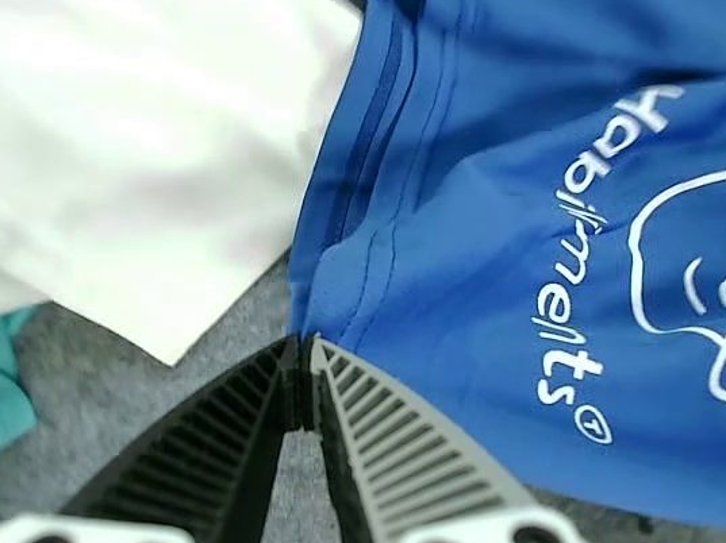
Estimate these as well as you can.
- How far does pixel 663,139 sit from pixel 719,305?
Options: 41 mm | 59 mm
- 59 mm
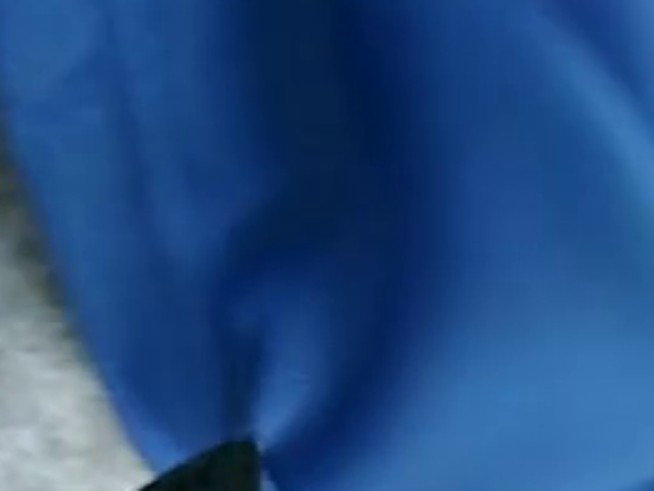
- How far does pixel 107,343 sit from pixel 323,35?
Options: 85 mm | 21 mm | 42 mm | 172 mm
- 42 mm
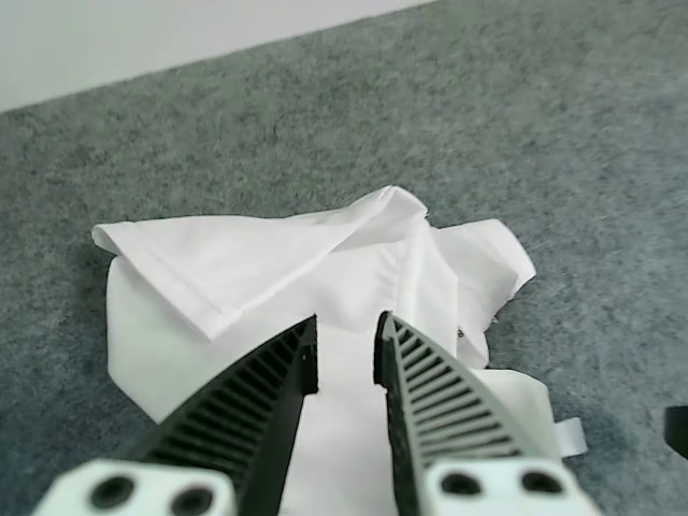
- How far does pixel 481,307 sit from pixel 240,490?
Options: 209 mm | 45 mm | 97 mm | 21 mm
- 209 mm
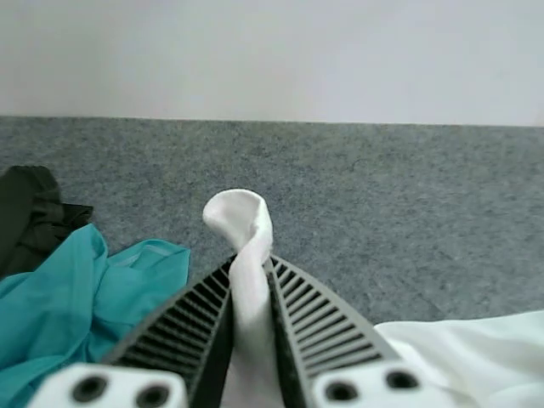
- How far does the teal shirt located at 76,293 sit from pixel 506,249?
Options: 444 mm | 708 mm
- 444 mm
